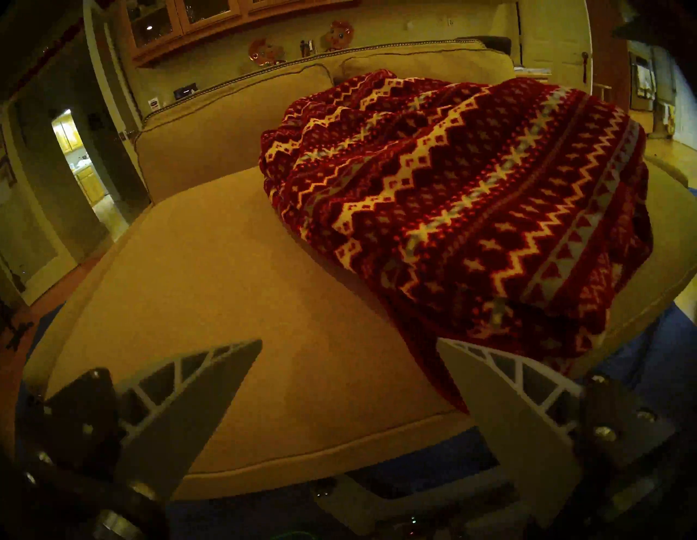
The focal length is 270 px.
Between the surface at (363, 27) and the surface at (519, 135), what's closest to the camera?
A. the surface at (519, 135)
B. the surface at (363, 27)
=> A.
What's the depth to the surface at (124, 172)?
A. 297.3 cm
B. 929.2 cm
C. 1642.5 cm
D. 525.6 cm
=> A.
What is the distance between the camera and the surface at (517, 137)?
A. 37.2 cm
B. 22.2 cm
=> B.
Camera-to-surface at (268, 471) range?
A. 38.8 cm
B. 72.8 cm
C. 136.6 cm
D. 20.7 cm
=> D.
